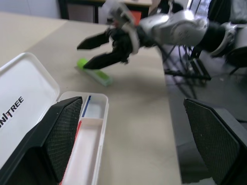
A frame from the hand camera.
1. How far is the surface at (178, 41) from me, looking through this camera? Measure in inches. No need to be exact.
about 12 in
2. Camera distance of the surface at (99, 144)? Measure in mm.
about 206 mm
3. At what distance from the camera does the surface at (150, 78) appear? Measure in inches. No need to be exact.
about 14 in
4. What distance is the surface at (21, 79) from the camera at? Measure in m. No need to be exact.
about 0.20 m
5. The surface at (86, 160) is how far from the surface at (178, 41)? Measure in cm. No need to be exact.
about 27 cm
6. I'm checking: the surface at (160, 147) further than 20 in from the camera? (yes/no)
no
